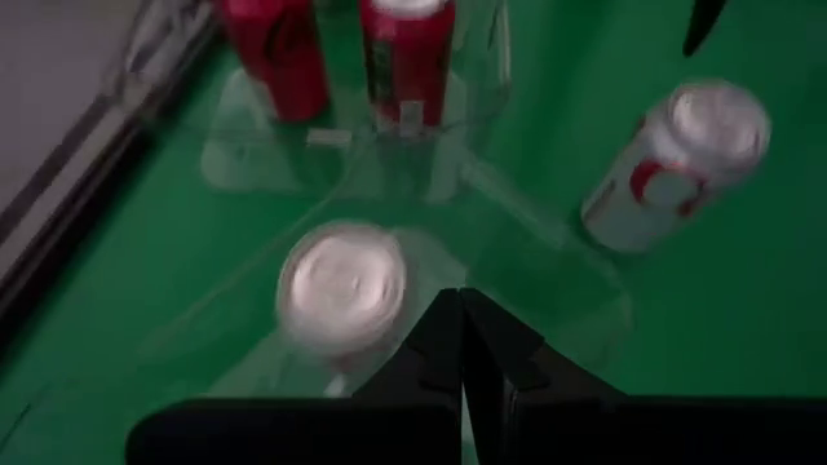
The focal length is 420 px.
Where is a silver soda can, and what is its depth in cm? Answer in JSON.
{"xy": [695, 149], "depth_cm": 22.6}
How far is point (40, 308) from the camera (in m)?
0.309
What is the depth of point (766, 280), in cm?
33.3
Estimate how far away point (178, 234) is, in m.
0.339
